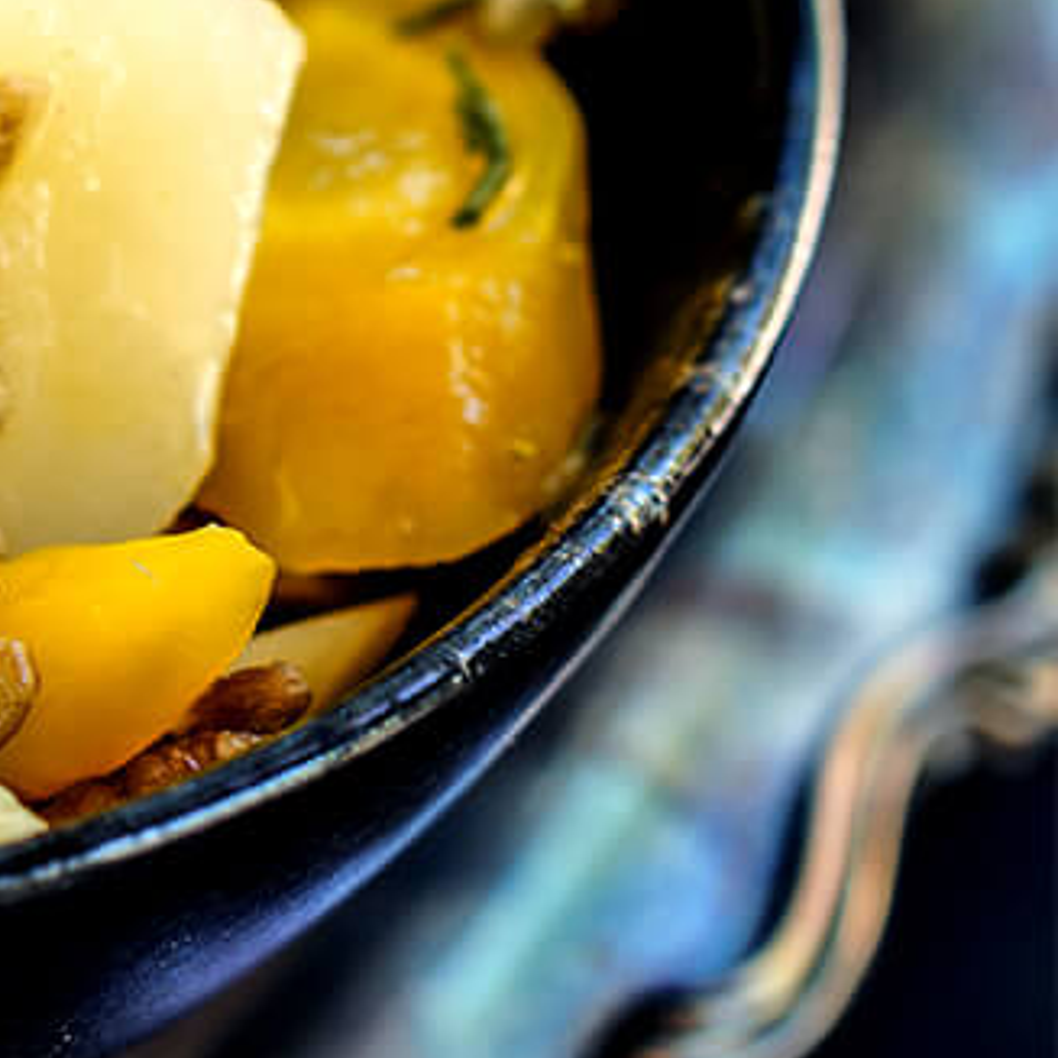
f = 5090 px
What's the distance to the yellow beet slice at x=409, y=305 from the camera position?
A. 58.6 cm B. 28.3 cm
B
